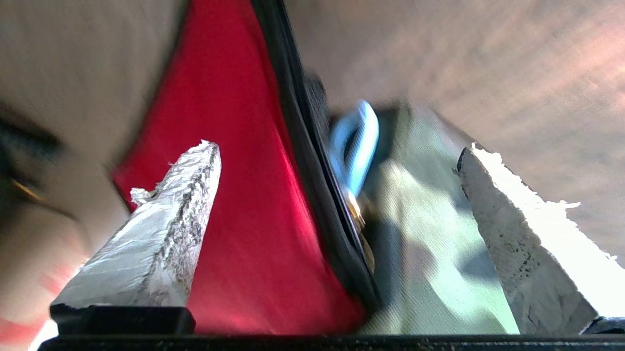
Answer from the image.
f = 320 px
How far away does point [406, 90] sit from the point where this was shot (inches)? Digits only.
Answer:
7.9
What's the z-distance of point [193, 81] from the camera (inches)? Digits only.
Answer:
8.8
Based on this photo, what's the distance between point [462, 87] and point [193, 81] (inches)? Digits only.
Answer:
7.1
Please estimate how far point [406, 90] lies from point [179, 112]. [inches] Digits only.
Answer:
6.8
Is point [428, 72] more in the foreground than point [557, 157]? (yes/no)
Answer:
Yes.
